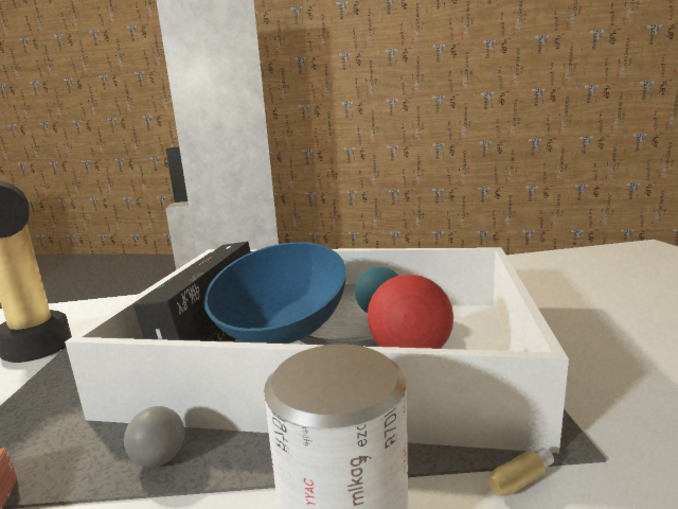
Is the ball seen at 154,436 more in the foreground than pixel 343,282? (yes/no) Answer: yes
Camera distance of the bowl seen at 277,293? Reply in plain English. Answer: Around 481 mm.
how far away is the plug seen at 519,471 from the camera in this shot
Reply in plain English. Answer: I'd estimate 283 mm.
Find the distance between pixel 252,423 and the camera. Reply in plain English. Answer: Looks like 355 mm.
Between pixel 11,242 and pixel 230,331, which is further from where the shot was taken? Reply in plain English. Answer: Pixel 11,242 is deeper.
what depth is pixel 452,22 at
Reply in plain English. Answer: 2593 mm from the camera.
